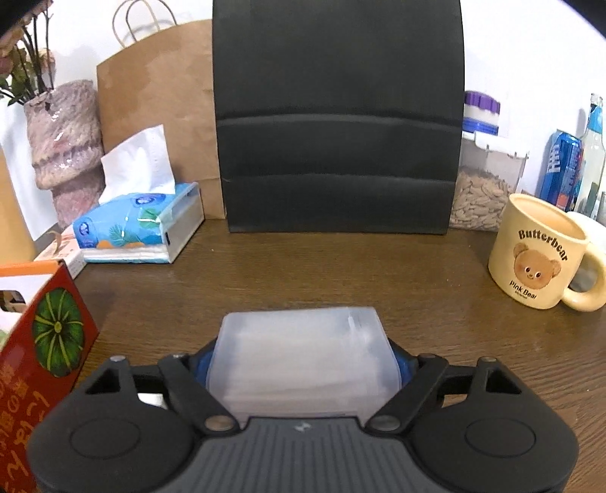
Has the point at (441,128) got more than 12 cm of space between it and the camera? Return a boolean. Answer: True
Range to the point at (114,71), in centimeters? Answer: About 24.8 cm.
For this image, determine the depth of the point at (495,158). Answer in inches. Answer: Roughly 9.7 in.
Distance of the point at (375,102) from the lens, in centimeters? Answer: About 22.7 cm from the camera.
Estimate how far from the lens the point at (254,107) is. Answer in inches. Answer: The camera is 9.3 in from the point at (254,107).
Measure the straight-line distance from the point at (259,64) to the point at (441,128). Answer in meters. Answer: It's about 0.189 m.
